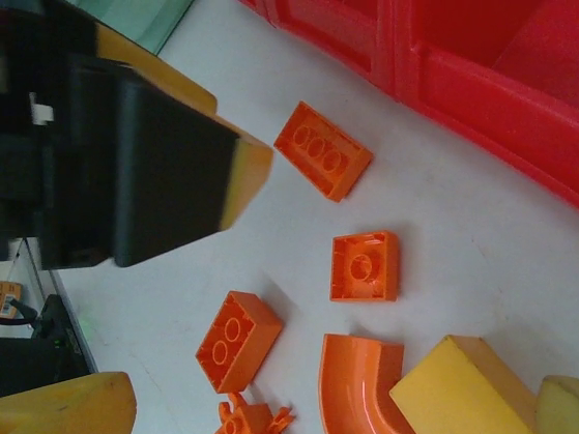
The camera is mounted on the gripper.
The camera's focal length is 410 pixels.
Query: If a flash went off at the camera, which object would its light reach last, the yellow block at 466,404 or the orange brick at 329,157?
Result: the orange brick
Query: Does reaching the yellow block at 466,404 with the camera take a longer move than reaching the orange brick at 329,157?
Result: no
Query: If the picture were rotated 90 degrees to the right, would the orange brick at 329,157 sit above or below the yellow block at 466,404?
Result: above
Query: Scanning the photo from its left edge to its right, does the centre come before or after the yellow block at 466,404?
Result: before
